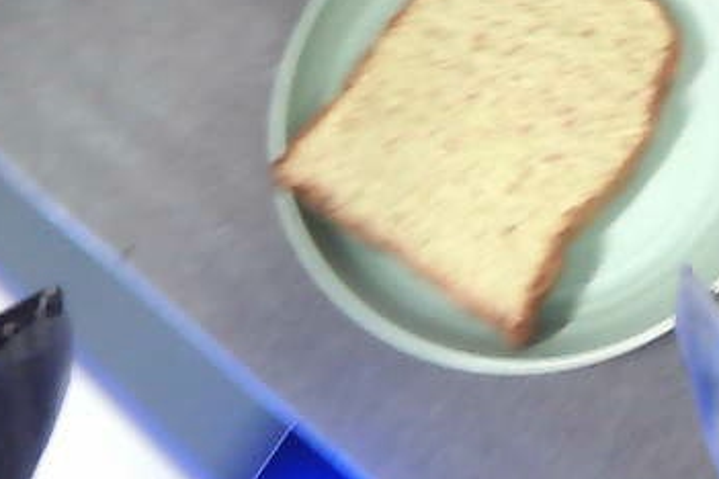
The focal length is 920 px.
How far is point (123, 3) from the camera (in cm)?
46.5
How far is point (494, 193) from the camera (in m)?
0.331
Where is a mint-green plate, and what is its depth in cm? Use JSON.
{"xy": [703, 199], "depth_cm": 32.5}
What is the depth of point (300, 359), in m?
0.371
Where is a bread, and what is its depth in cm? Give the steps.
Pixel: (498, 107)
Edge pixels: (383, 32), (615, 189)
Apparent size = √((615 − 383)² + (189 − 32)²) = 280 px
Physical size ≈ 10.9 cm
Distance from the camera = focal length × physical size ÷ apparent size = 920 × 10.9 ÷ 280 = 35.8 cm
